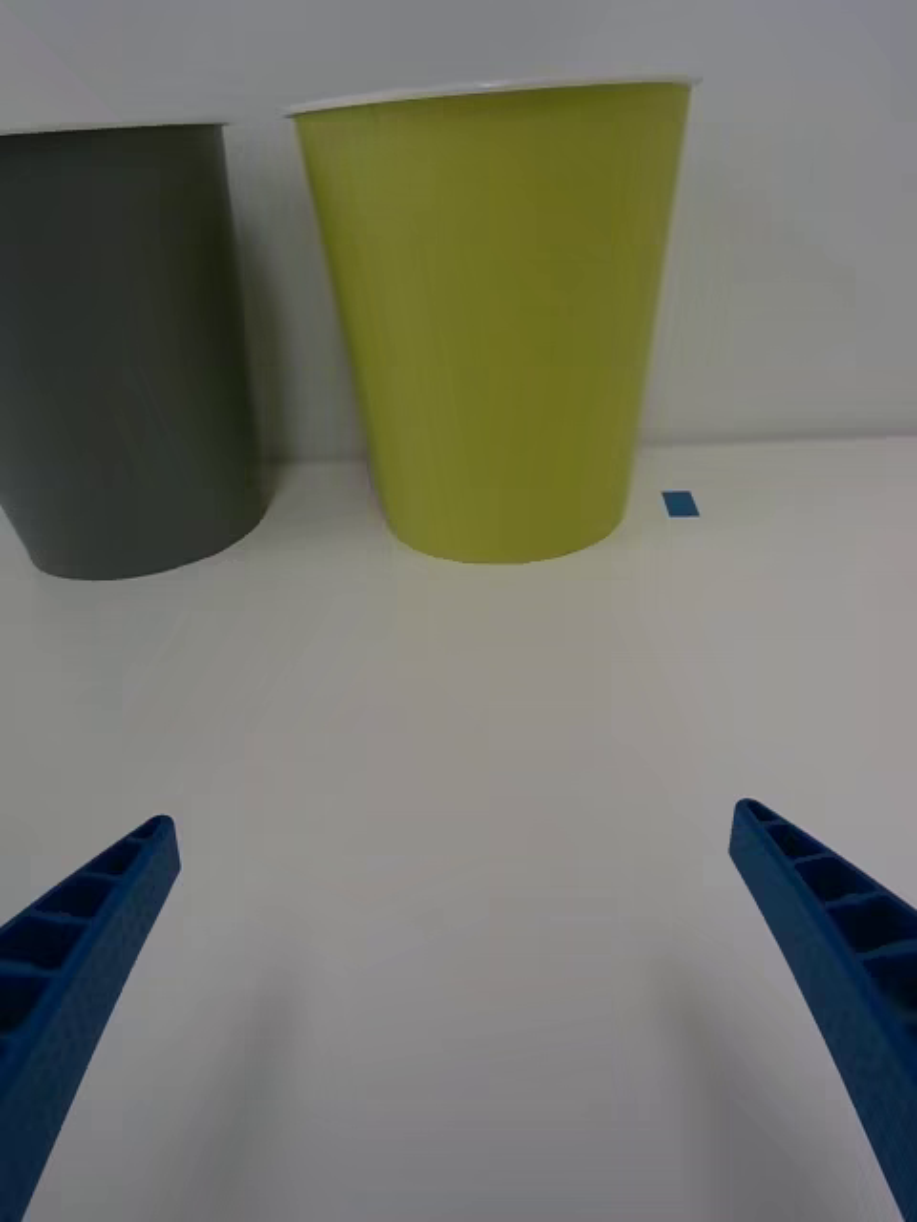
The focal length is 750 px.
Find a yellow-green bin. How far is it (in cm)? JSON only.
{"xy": [497, 294], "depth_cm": 34.6}
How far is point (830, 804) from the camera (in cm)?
27.2
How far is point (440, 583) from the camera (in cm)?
42.3
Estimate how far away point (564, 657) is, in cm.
35.6
